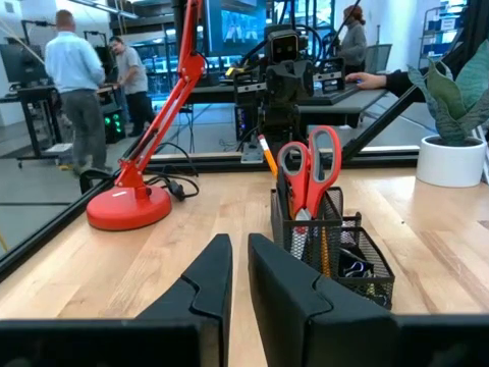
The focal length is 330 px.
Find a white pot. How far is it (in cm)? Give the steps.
Location: (452, 161)
Edge pixels: (452, 144), (452, 187)
Size in the image = 187 − 144 = 43 px
Real size ≈ 7.6 cm
Depth = focal length × real size / size in the image = 330 × 7.6 / 43 = 58.3 cm
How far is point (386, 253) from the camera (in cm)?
40.7
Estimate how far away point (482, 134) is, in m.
0.587
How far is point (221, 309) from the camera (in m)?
0.061
